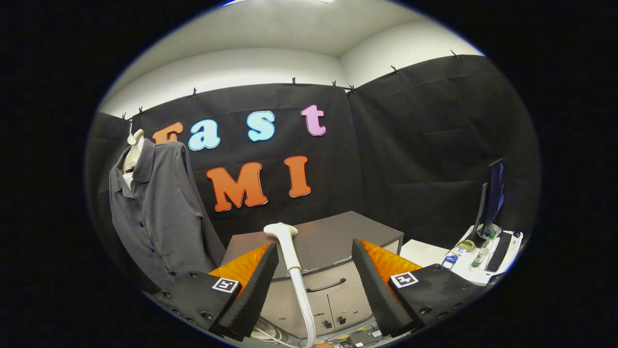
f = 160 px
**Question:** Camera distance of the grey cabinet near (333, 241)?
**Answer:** The depth is 17.1 inches.

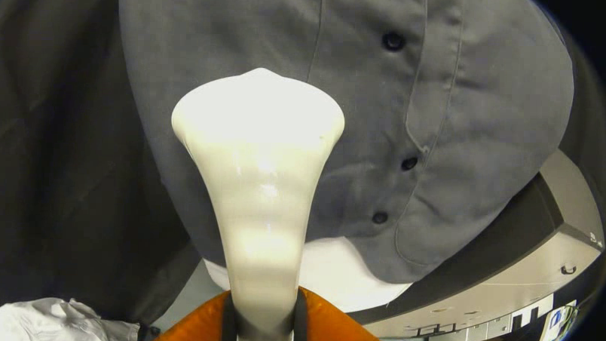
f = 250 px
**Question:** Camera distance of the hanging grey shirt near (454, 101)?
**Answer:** The depth is 5.9 inches.

